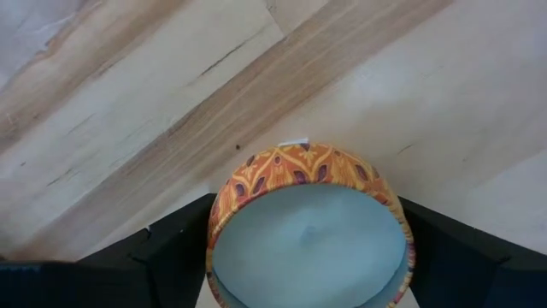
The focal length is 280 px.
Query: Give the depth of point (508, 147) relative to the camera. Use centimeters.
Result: 9.8 centimeters
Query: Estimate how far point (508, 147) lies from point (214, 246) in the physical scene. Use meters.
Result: 0.107 meters
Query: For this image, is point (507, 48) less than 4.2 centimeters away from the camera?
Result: no
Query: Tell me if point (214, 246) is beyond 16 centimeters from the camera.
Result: no
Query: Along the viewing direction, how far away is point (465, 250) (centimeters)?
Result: 6.6 centimeters
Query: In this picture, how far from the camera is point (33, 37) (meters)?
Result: 0.084 meters
